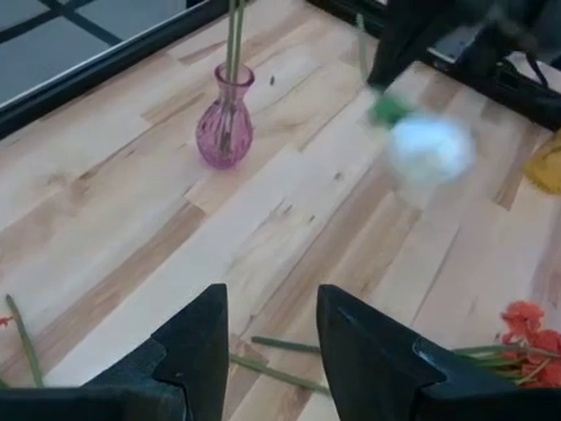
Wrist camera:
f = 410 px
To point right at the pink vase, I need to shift 0.9 in to the left and 0.8 in up.
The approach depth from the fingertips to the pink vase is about 12.9 in.
